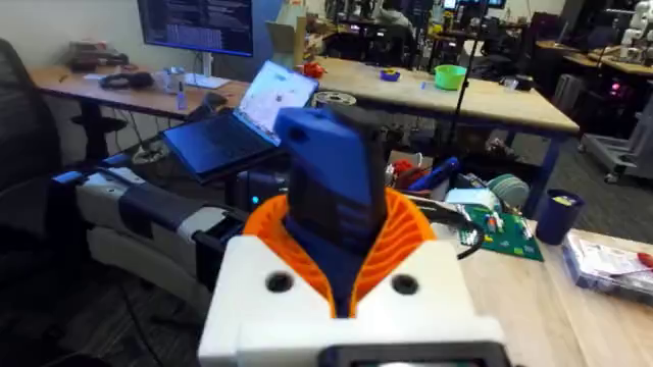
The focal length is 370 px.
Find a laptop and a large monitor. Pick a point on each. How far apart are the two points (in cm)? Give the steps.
Laptop: pixel (218, 144), depth ≈ 105.2 cm
Large monitor: pixel (205, 25), depth ≈ 179.5 cm
Gap in the image plane ≈ 70.1 cm
Depth gap = 179.5 - 105.2 = 74.3 cm
Total distance = √(gap in the image plane² + depth gap²) = √(70.1² + 74.3²) = 102.1 cm
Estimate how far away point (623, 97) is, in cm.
418.8
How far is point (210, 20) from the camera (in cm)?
177.8
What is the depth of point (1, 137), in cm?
145.1
